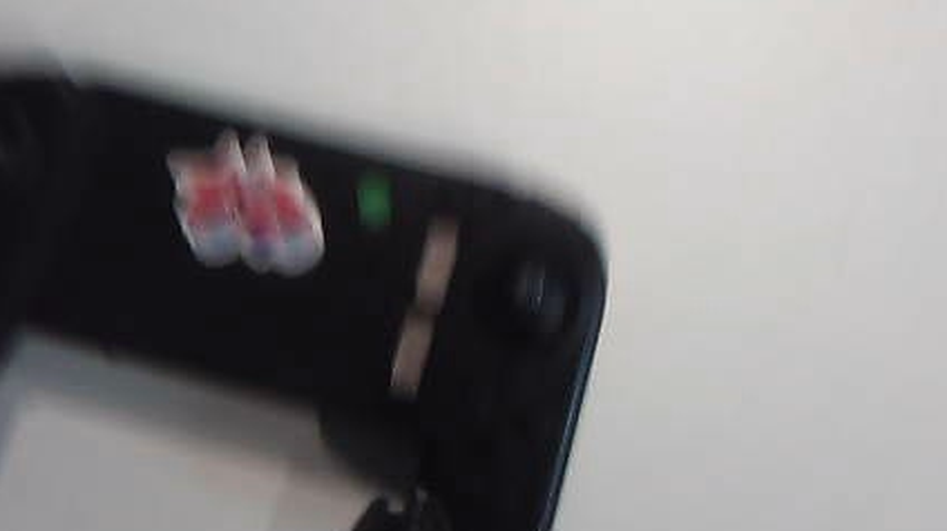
Compared with 17 millimetres, is the reddish logo wider? Answer yes or no. -> yes
With respect to the reddish logo at [246, 208], what is the relative position of the remote control at [215, 244] along the camera's left/right, up/down and forward/back axes? Answer in mm. -> left 9 millimetres / down 11 millimetres / back 1 millimetre
